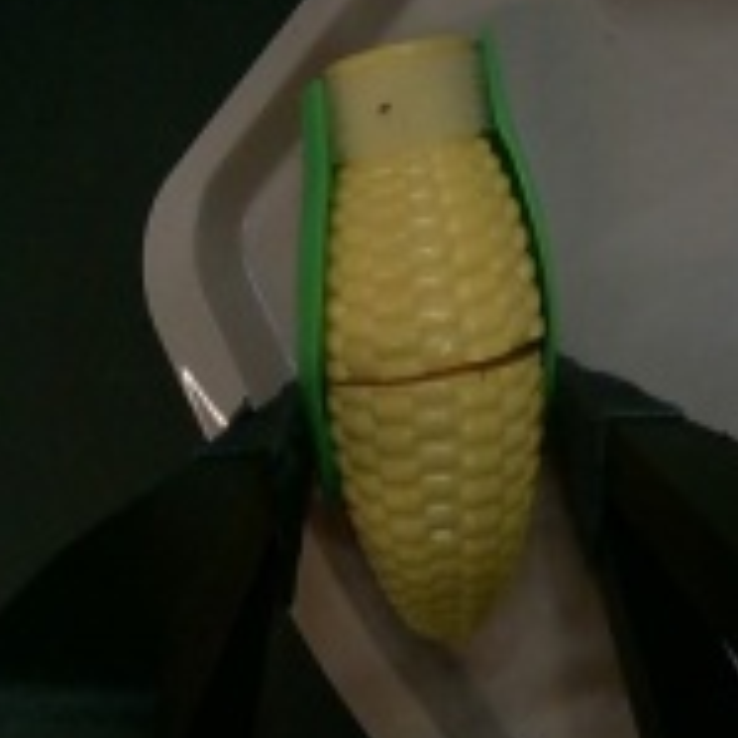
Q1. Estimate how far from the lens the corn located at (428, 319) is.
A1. 119 mm

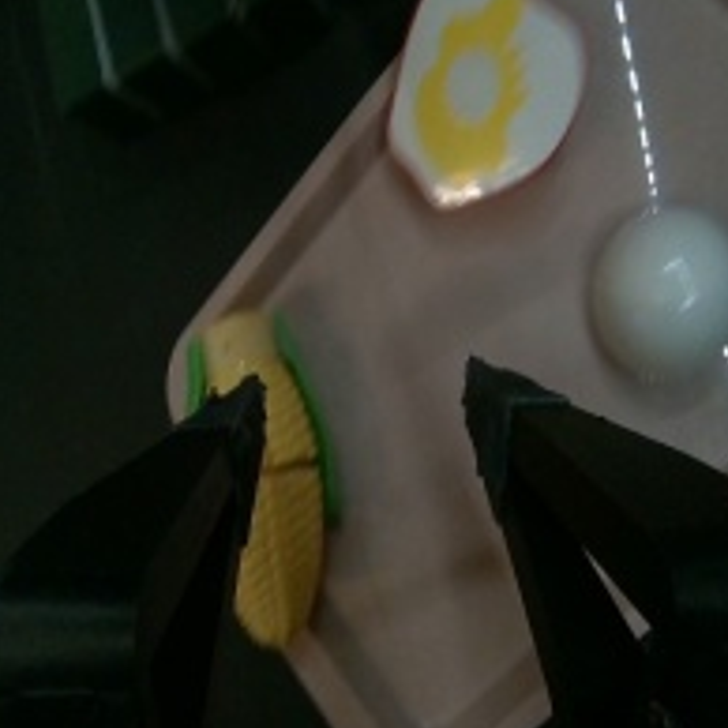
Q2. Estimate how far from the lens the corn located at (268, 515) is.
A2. 181 mm

